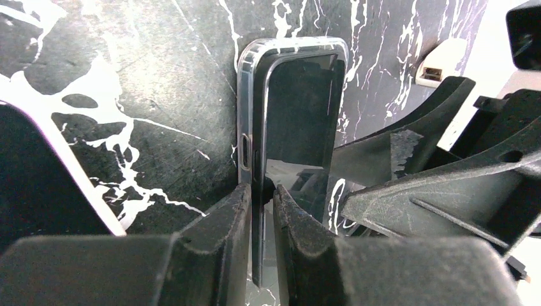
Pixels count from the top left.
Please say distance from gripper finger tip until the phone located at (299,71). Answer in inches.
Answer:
Something like 2.5in.
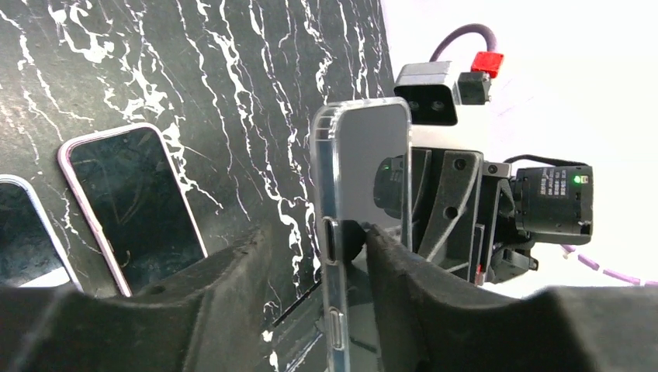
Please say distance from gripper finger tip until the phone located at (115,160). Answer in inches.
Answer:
Something like 7.7in.
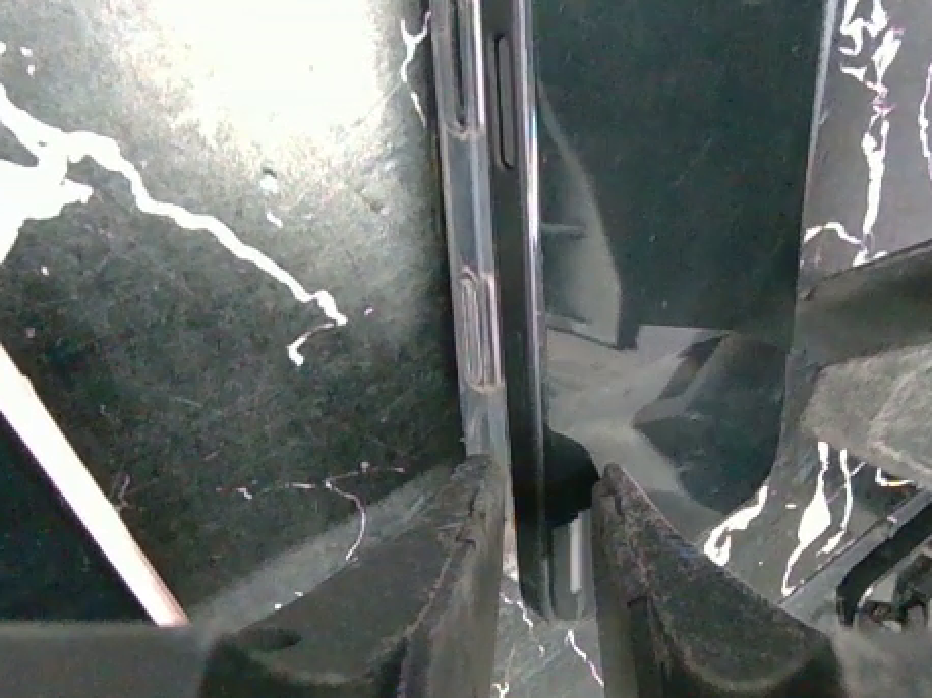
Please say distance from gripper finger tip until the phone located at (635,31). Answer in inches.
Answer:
Something like 2.8in.
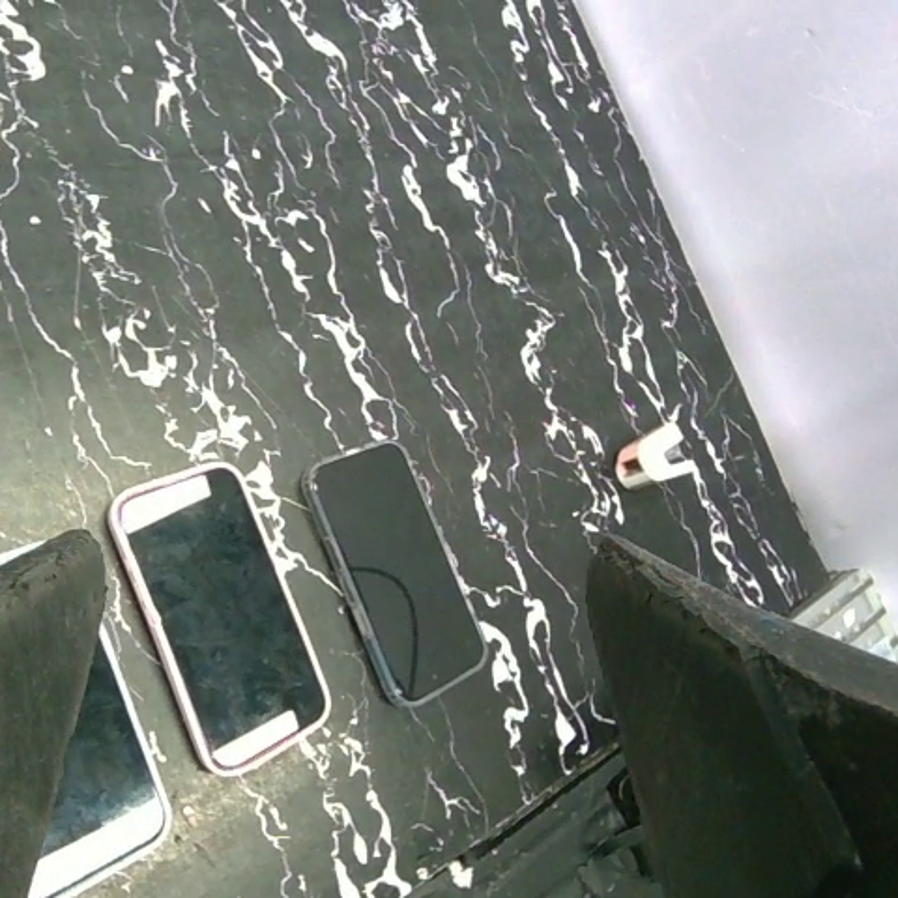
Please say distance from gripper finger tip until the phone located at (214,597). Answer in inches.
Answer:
Something like 11.0in.
